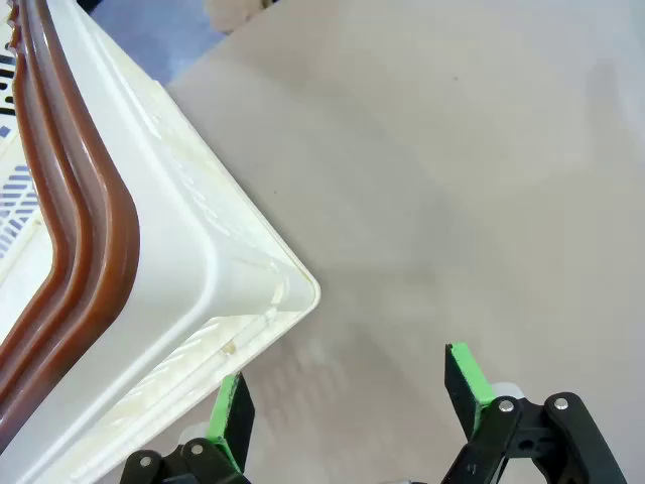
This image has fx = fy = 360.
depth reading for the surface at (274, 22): 285 millimetres
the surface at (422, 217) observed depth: 248 millimetres
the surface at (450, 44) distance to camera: 259 millimetres
